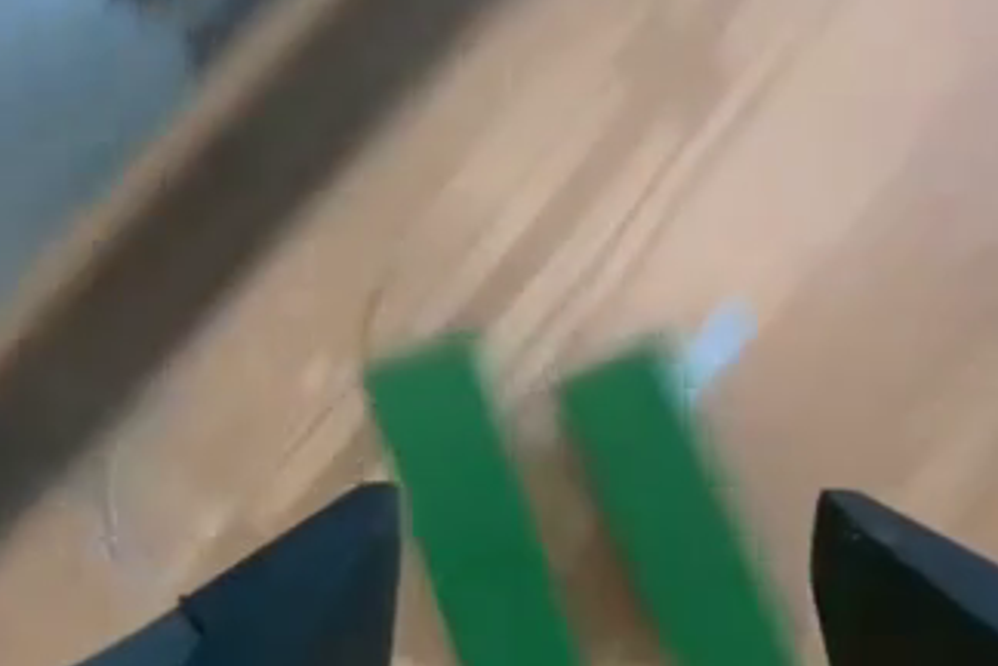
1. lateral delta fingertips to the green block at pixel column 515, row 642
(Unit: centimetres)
Left 1.1 centimetres
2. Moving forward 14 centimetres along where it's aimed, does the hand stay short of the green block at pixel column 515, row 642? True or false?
False
